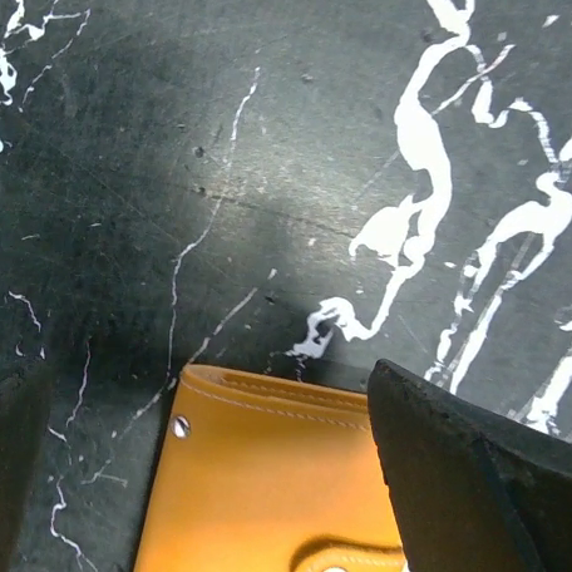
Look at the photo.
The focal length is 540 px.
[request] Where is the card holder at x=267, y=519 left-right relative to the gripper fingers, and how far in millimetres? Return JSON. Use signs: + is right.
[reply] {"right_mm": 18}
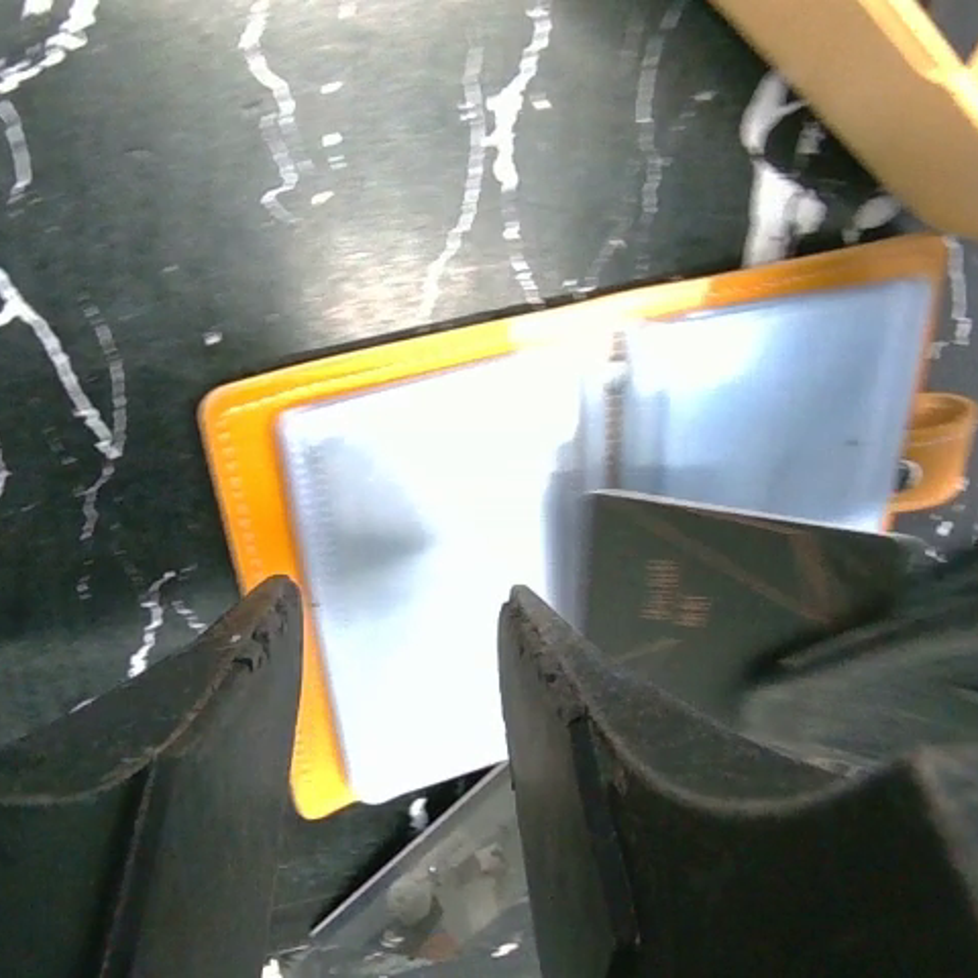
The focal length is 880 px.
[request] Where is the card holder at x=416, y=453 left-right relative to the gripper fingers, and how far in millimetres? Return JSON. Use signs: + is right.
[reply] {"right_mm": 4}
